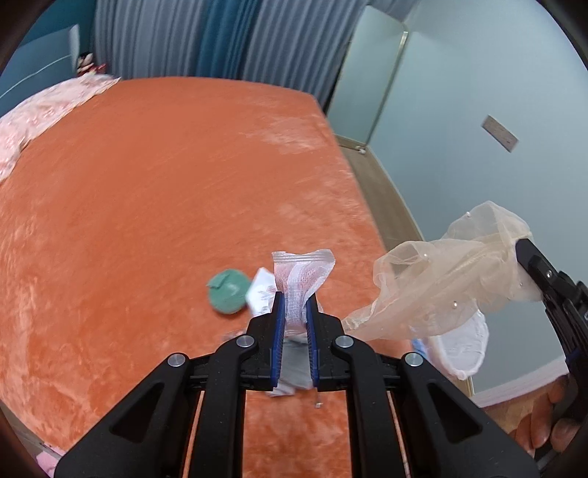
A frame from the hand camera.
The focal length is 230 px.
Q: Which lies at the greater depth: the white packet at 262,291 or the orange bed at 147,205?
A: The orange bed
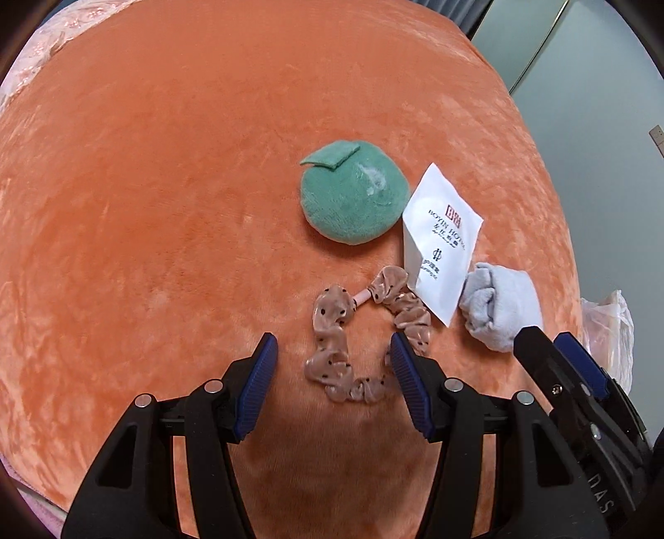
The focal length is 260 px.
Q: Which lies at the greater depth: pixel 320,358 or the bed at 166,166?
A: The bed at 166,166
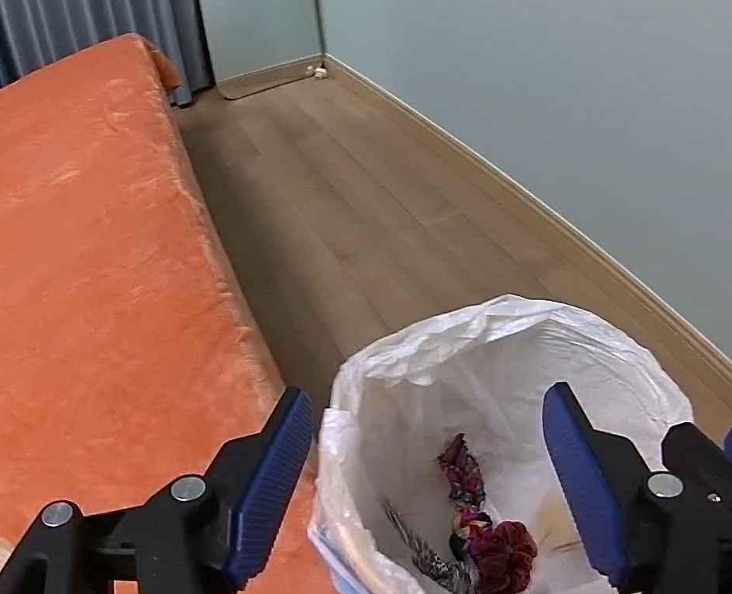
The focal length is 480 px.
Q: Which lies at the greater depth: the dark red scrunchie at 502,549 or pixel 448,218?
A: Pixel 448,218
